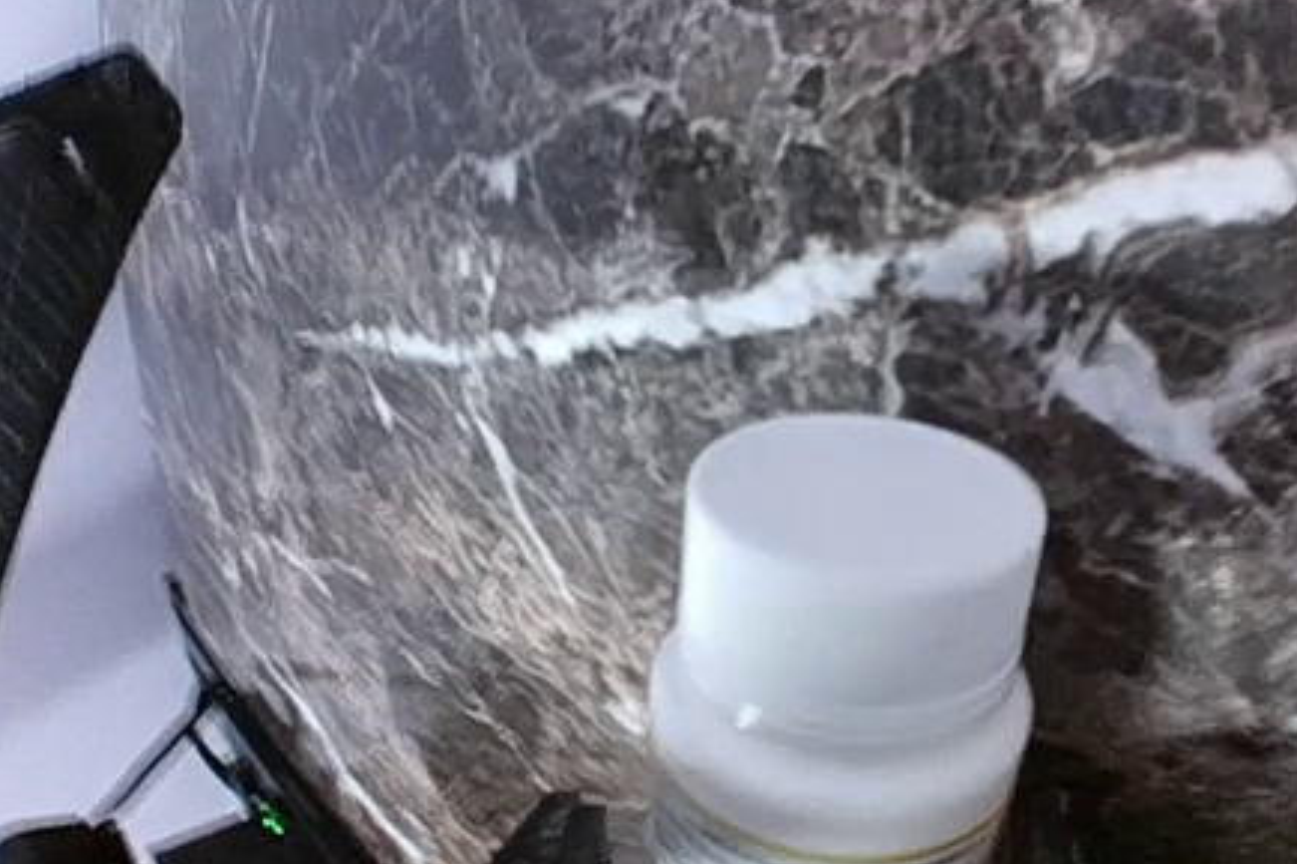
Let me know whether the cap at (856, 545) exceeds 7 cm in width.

Nope

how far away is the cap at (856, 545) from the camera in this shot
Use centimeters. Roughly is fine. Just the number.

8

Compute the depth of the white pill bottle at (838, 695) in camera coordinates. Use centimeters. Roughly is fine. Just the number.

7

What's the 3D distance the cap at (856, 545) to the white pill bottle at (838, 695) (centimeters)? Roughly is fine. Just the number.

1

